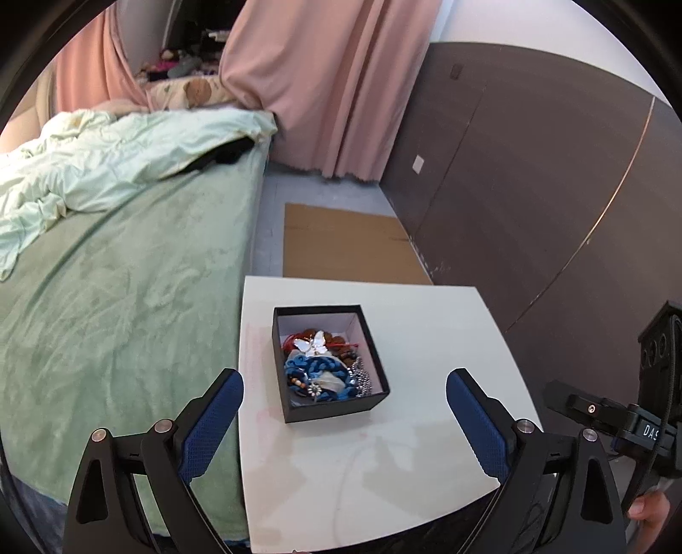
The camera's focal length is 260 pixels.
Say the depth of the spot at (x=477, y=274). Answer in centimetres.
91 cm
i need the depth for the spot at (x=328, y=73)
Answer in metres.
1.06 m
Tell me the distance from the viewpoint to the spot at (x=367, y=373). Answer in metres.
0.29 m
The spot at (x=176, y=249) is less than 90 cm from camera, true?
yes
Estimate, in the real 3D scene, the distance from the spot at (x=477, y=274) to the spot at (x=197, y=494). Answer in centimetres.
102 cm
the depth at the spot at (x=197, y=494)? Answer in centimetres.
17 cm
